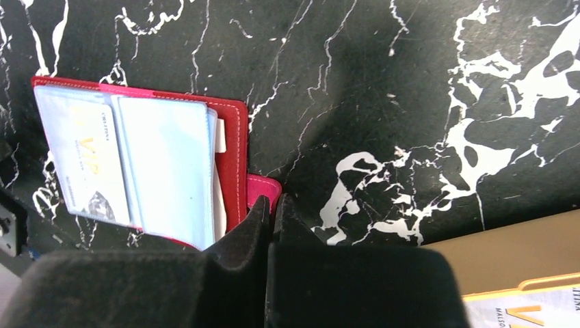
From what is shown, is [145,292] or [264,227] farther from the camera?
[264,227]

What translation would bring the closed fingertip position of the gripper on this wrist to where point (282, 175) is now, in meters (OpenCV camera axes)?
(0.003, -0.013, 0.013)

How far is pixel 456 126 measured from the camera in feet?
0.408

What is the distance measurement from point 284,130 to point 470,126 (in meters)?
0.083

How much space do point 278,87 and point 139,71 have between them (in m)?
0.085

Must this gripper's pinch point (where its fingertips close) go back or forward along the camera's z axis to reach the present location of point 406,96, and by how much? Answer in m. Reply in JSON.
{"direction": "back", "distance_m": 0.023}

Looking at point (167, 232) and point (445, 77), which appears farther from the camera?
point (167, 232)

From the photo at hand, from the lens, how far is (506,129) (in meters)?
0.119

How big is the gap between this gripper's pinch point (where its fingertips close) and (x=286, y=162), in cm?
2.3

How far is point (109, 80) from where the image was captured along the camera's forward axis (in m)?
0.178

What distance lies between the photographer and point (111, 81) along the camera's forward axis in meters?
0.178

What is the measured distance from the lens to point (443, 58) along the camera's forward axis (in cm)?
11.7

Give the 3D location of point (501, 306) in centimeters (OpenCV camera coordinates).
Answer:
(9.2, 6.1, 12.8)

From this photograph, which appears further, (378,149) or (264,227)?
(378,149)

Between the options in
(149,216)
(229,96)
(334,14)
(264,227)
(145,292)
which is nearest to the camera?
(145,292)

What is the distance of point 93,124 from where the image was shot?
0.182 m

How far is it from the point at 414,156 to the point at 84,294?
0.132 meters

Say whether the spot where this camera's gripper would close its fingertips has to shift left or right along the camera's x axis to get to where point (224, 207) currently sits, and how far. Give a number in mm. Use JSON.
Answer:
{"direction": "left", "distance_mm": 32}

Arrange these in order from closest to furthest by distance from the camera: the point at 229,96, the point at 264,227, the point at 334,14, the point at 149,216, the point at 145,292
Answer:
the point at 145,292 → the point at 264,227 → the point at 334,14 → the point at 229,96 → the point at 149,216

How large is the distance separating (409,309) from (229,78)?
0.465ft

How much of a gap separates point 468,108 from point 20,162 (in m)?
0.322

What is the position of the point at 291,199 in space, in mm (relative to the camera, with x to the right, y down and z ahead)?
(0, 15, 132)

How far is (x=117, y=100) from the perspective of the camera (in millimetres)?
170

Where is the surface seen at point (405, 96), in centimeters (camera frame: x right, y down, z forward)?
(4.9, -3.0, 12.7)

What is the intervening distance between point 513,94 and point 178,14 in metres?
0.154

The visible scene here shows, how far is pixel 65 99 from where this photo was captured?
182mm

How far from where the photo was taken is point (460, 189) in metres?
0.133
